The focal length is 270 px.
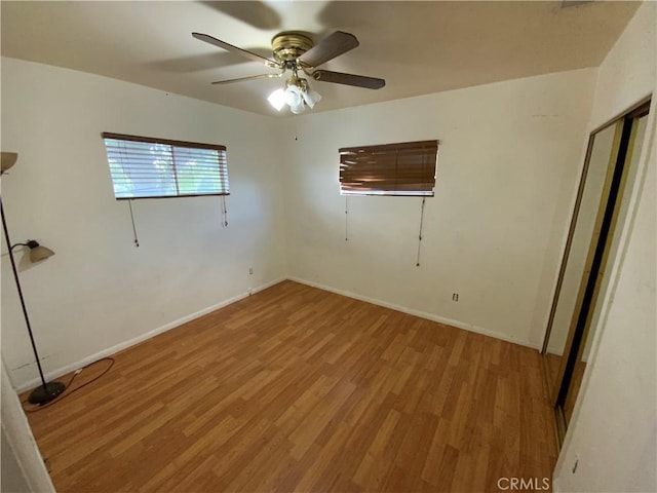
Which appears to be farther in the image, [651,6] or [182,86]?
[182,86]

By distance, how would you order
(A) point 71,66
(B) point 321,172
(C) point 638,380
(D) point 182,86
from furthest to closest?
(B) point 321,172 → (D) point 182,86 → (A) point 71,66 → (C) point 638,380

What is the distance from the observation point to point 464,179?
2652 millimetres

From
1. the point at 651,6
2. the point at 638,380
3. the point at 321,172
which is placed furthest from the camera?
the point at 321,172

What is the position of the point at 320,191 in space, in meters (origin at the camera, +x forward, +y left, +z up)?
(3.71, 0.11, 0.77)

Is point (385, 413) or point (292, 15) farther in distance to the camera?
point (385, 413)

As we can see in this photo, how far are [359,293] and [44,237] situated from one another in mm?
3185

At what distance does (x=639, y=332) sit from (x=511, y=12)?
5.23 ft

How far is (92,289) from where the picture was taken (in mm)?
2377

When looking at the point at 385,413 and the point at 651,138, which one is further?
the point at 385,413

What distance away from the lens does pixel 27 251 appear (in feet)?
6.63

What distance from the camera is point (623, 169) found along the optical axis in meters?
1.47

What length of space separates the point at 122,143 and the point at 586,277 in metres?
3.74

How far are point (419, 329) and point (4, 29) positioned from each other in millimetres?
3825

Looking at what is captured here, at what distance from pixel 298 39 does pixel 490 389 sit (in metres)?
2.82

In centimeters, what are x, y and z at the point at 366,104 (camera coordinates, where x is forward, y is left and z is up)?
(306, -44, 164)

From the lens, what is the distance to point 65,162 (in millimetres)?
2121

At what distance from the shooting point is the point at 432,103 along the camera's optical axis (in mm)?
2682

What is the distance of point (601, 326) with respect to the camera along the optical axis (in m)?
1.19

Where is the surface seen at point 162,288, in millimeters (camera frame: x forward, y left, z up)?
(2857, 1788, -448)

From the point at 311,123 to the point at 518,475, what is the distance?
382 cm

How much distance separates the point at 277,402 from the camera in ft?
6.53

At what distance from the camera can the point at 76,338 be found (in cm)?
234
